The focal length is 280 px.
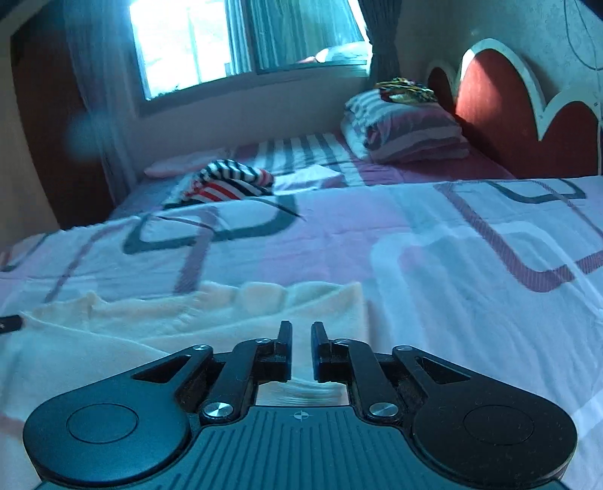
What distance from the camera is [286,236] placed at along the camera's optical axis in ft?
1.002

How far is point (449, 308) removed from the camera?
0.200 meters

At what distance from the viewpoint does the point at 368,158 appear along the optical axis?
119.2 cm

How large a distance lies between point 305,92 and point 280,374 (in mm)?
1857

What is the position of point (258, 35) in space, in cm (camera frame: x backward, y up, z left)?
(-137.6, 145.9, 27.9)

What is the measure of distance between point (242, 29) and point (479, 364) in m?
2.017

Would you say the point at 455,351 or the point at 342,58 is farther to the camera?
the point at 342,58

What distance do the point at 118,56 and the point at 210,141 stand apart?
1.000 m

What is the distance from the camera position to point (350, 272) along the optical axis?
24.8 centimetres

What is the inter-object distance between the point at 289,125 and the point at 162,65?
3.486 feet

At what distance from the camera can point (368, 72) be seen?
4.832 ft

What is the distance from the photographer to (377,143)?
1144 millimetres

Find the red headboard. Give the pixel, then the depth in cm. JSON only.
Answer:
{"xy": [501, 105], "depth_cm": 87.6}

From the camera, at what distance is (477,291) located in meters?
0.209

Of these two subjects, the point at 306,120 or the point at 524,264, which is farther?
the point at 306,120

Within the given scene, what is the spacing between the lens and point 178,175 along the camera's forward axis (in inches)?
56.99

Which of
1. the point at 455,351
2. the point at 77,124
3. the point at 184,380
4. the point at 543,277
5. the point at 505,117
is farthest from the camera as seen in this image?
the point at 77,124

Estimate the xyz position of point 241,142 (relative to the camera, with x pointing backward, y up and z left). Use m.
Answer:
(-1.724, 0.781, 0.400)
